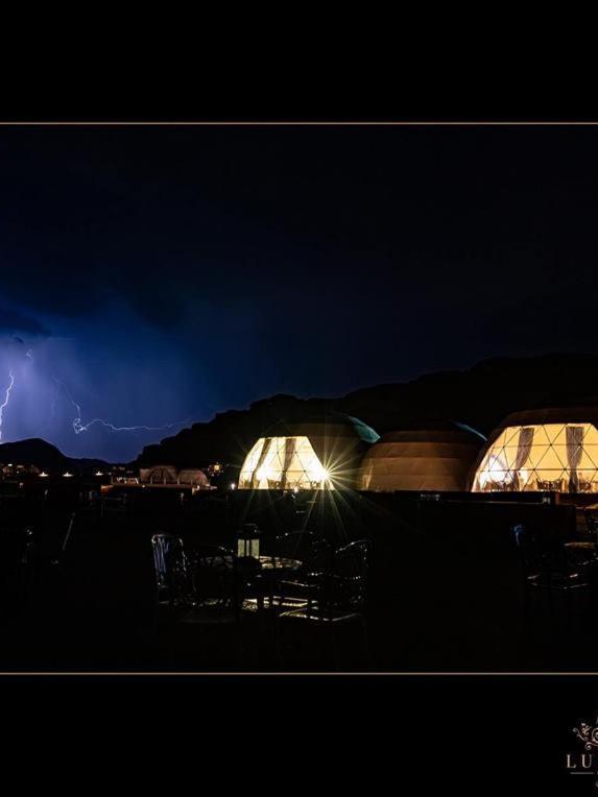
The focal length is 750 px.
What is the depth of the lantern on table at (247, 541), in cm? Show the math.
Endpoints: (248, 523), (248, 558)
Real span ≈ 26.1 cm
Span in pixels = 558 - 523 = 35 px
Distance = focal length * real span / span in pixels = 750 * 26.1 / 35 = 559.3 cm
